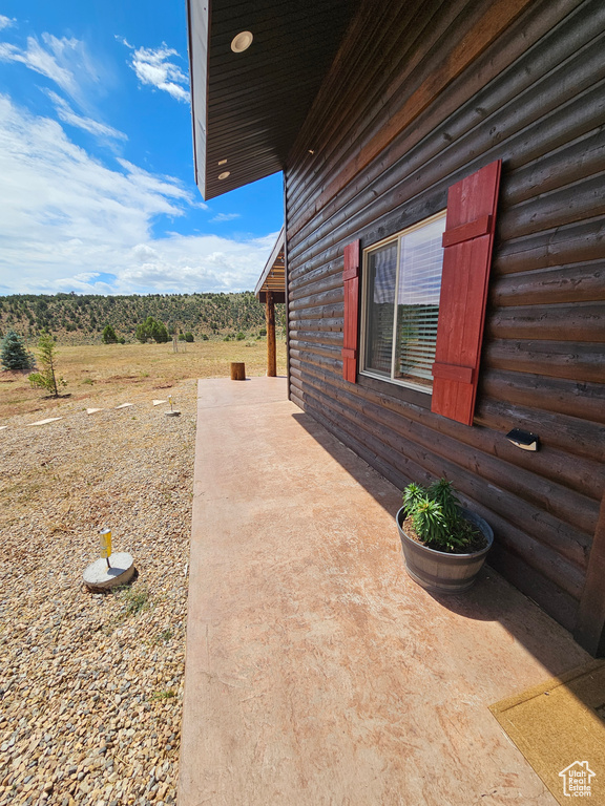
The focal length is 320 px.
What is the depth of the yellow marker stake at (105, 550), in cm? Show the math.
Edges: (108, 528), (107, 567)
Actual span ~ 27.1 cm
Apparent span = sqrt((108 - 107)**2 + (567 - 528)**2) = 39 px
Depth = focal length * actual span / apparent span = 320 * 27.1 / 39 = 222.4 cm
